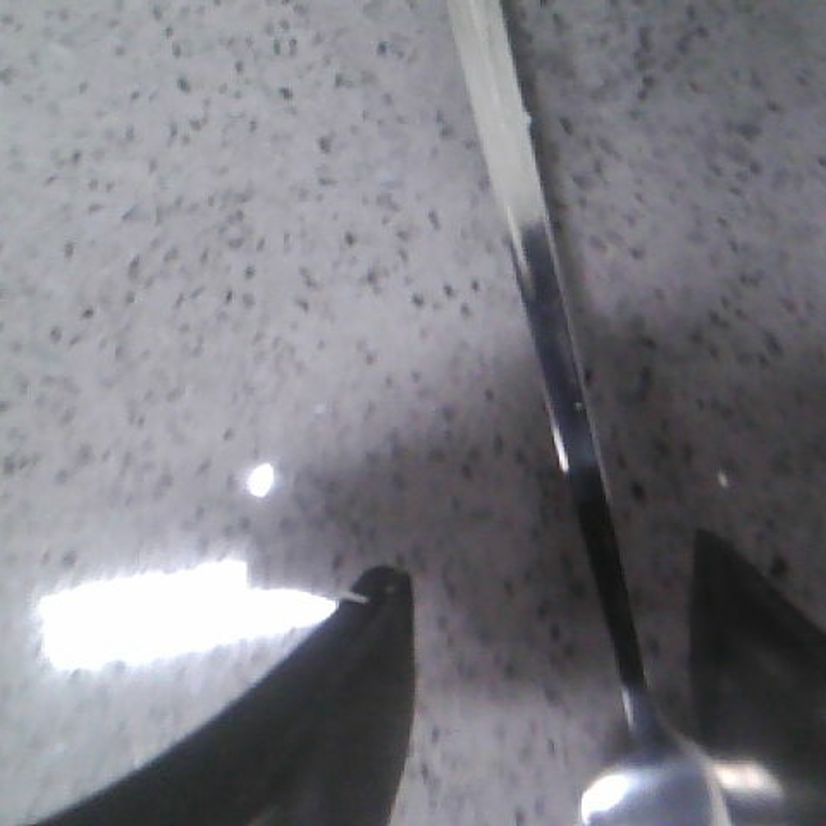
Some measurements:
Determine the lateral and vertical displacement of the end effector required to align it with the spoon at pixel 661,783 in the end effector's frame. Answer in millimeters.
right by 18 mm, down by 43 mm
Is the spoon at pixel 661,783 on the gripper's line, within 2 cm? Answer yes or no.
no
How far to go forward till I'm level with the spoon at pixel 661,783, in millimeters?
15 mm
